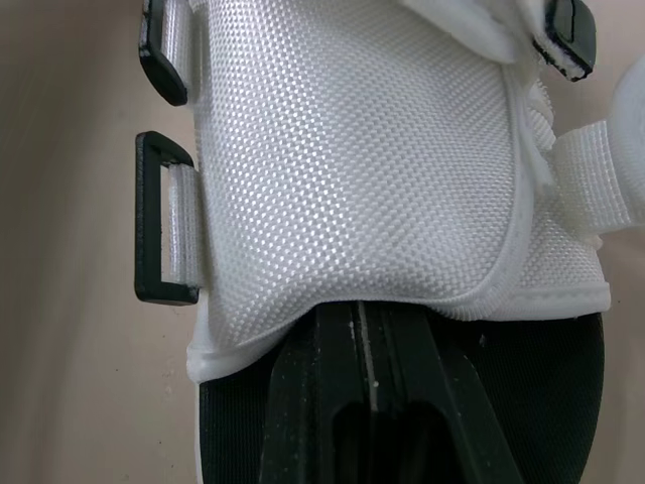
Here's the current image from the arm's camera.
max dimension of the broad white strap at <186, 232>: 2.5 cm
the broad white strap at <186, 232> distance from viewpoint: 7.8 cm
